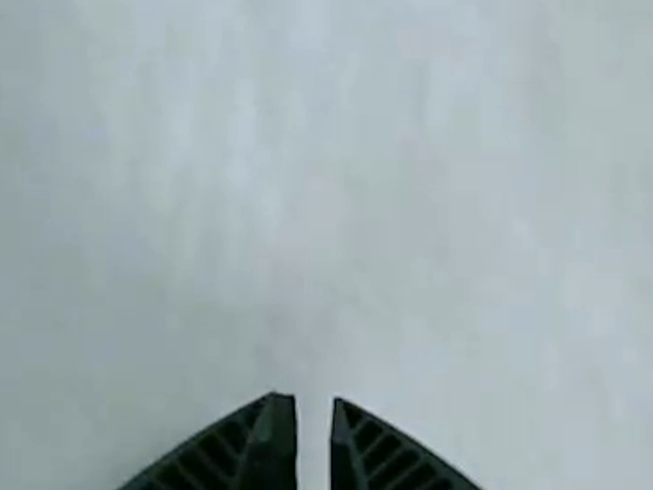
Given 30 centimetres, is the table at pixel [299, 145] nearer the camera than that? Answer in JSON. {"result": true}
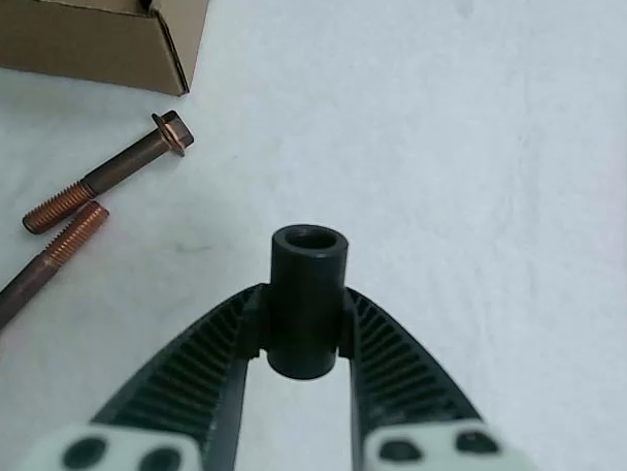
Given 5 centimetres, is the upright black sleeve at pixel [307, 265] nearer the camera than that? Answer in JSON. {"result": false}
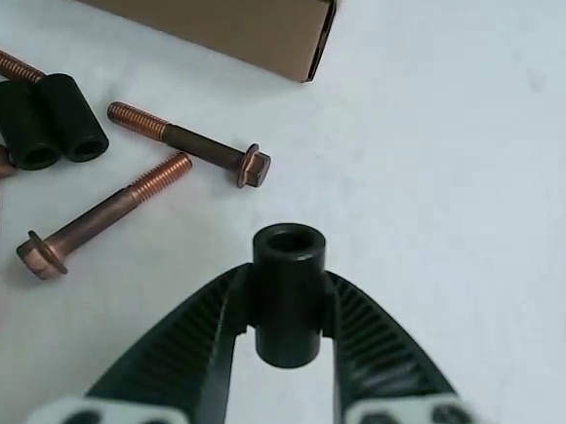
Given 11 centimetres, is pixel [489, 31] nearer the camera than that? Answer in JSON. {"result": false}
